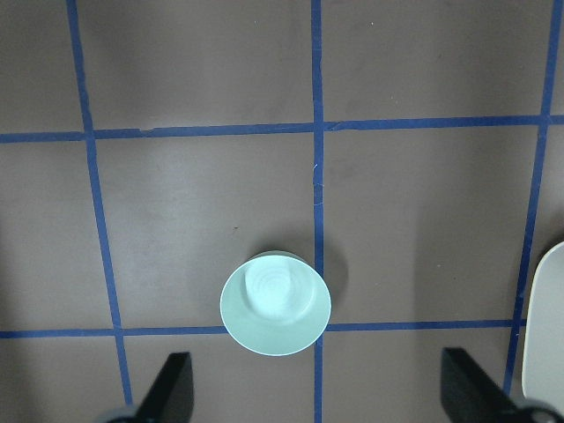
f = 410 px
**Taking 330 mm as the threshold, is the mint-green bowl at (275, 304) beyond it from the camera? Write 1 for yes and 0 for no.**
1

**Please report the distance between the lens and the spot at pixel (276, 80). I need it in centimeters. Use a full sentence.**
In this image, the depth of the spot at pixel (276, 80) is roughly 41.7 cm.

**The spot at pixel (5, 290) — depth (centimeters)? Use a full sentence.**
The distance from the camera to the spot at pixel (5, 290) is 48.2 cm.

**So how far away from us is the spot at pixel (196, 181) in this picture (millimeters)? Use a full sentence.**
The distance between the lens and the spot at pixel (196, 181) is 446 mm.

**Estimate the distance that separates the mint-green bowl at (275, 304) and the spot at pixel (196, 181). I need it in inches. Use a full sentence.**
In the real scene, the mint-green bowl at (275, 304) and the spot at pixel (196, 181) are separated by 6.7 in, point to point.

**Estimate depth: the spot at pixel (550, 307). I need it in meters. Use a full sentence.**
The spot at pixel (550, 307) sits 0.476 m from the camera.

